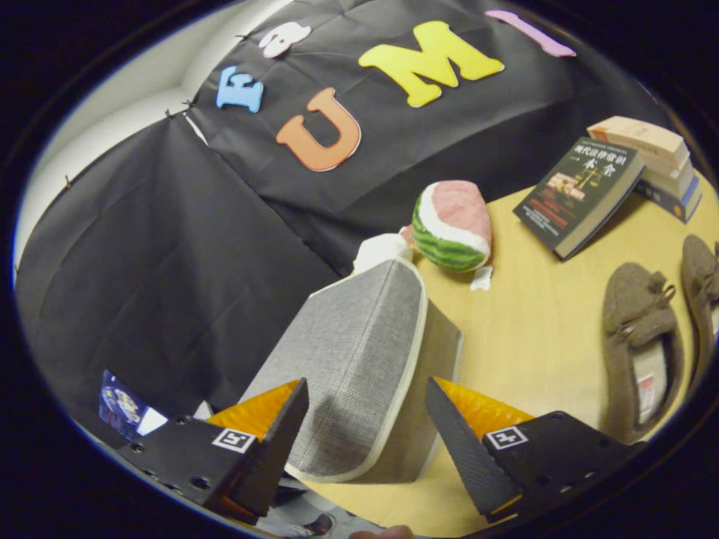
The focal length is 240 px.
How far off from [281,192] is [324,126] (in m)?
0.375

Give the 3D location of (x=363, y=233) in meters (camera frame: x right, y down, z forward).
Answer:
(0.015, -0.156, 0.917)

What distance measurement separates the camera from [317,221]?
970 mm

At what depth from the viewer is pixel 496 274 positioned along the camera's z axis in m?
0.362

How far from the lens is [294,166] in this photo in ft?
2.825

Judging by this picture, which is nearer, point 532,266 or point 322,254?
point 532,266

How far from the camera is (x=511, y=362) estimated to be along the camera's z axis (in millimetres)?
223

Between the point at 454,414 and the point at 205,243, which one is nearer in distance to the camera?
the point at 454,414

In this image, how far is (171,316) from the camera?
71.3 centimetres

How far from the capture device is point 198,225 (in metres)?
0.835

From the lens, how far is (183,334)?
727 millimetres

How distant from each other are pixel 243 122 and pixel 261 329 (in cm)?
107.2

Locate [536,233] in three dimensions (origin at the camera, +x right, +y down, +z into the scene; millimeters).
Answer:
(287, -70, 313)

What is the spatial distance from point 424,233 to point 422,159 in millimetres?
376

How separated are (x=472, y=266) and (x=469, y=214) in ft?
0.346

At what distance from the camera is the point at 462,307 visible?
36.2 cm

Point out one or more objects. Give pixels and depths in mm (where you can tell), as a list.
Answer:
- grey storage box (356,359)
- table (531,314): 252 mm

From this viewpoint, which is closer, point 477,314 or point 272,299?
point 477,314
